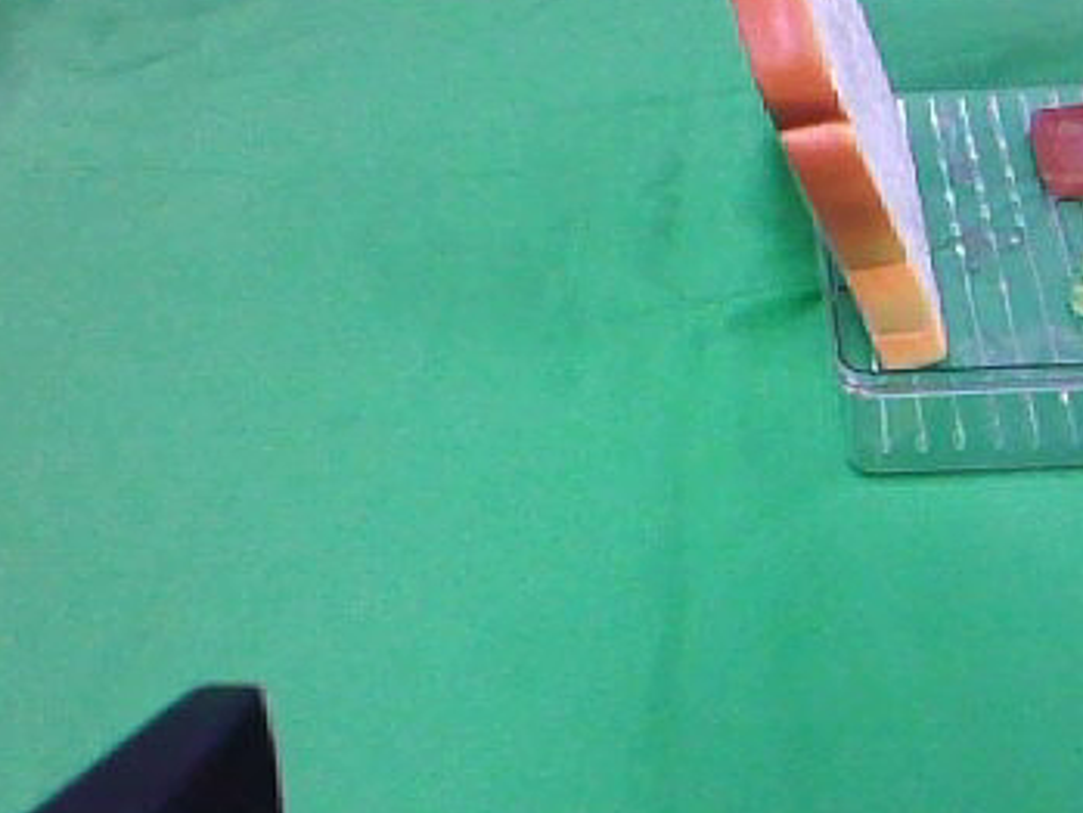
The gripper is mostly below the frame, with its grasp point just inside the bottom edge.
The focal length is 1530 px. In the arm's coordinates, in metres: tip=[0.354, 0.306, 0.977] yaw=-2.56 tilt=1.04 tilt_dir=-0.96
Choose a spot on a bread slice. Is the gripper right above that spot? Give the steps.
Bread slice: at (826, 116)
Spot straight below the gripper: below the picture
Offset right in the picture ≈ 0.025 m
Offset up in the picture ≈ 0.215 m
Picture right, in the arm's axes = (cos(yaw), sin(yaw)) = (cos(-2.56), sin(-2.56)) = (-0.836, -0.549)
Picture up, in the arm's axes = (-sin(yaw), cos(yaw)) = (0.549, -0.836)
Move = offset right · picture right + offset up · picture up = 0.025 · (-0.836, -0.549) + 0.215 · (0.549, -0.836) = (0.097, -0.193) m
New position = tip + move = (0.354, 0.306) + (0.097, -0.193) = (0.451, 0.113) m
Distance to move = √(0.097² + (-0.193)²) = 0.216 m
Lined up (within 0.02 m)? 0.216 ≥ 0.02, so no
